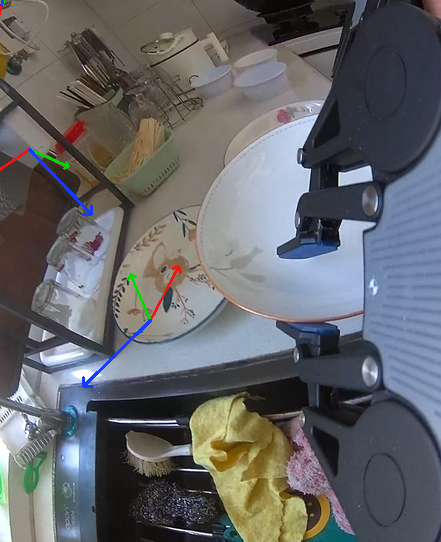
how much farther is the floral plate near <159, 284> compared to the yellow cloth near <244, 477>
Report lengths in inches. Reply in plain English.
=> Around 5 inches, I think.
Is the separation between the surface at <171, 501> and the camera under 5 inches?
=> no
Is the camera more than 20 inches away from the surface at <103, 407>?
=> no
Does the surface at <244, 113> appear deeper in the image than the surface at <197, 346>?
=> yes
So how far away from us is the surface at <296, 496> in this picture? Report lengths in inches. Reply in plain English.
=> It's about 8 inches away.
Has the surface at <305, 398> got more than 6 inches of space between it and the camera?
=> yes
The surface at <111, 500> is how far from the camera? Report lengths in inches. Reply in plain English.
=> That's 10 inches.
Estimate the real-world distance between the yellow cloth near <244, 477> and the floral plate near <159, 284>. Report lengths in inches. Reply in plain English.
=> Estimated: 10 inches.
